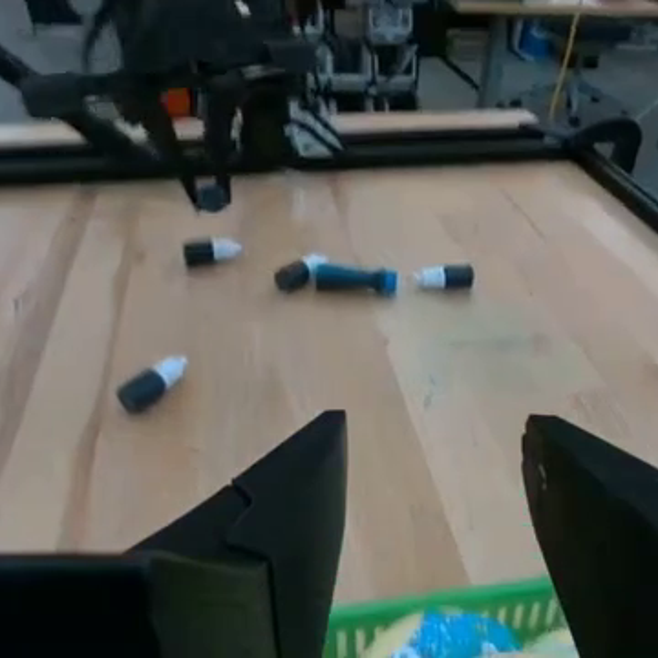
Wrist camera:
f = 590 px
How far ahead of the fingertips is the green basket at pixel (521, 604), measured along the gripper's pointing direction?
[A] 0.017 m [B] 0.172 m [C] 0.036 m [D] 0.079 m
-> [D] 0.079 m
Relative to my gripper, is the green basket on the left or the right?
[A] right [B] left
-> [A] right
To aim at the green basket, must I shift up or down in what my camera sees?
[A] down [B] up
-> [A] down
